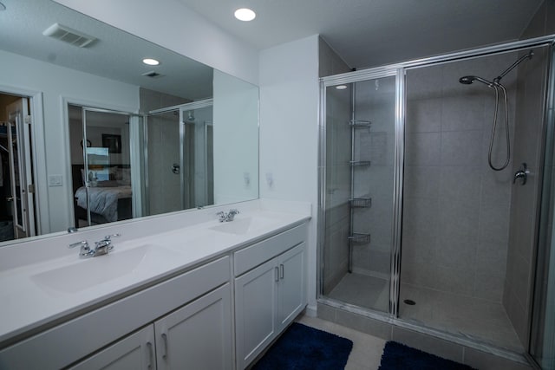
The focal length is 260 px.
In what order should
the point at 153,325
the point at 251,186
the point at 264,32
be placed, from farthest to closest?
the point at 251,186
the point at 264,32
the point at 153,325

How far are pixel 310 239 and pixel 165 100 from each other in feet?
5.20

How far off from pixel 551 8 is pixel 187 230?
2.71 metres

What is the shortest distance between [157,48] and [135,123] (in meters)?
0.50

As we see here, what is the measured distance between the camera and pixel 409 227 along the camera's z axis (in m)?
2.81

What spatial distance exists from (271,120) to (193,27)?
946 mm

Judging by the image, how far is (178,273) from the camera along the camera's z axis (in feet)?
3.85

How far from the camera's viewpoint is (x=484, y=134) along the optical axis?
7.93ft

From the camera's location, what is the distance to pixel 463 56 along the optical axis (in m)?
1.72

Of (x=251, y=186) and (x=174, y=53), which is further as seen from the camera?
(x=251, y=186)

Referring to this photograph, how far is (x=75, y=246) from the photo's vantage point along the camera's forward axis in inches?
51.1

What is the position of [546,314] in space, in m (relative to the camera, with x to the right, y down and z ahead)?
(1.61, 0.77, 1.58)

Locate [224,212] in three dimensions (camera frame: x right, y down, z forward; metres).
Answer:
(-0.44, 0.23, 2.16)

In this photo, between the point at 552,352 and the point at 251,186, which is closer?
the point at 552,352

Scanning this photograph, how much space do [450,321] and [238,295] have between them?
71.3 inches

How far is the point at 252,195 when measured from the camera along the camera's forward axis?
2527 millimetres

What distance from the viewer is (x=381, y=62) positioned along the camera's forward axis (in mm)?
2863

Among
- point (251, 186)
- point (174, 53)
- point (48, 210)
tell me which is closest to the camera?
point (48, 210)

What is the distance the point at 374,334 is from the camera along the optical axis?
2.07m

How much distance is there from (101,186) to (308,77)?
1.73m

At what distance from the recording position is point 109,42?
147 centimetres

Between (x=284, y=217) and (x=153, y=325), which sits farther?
(x=284, y=217)

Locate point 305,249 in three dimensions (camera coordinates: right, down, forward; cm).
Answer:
(24, 56, 229)
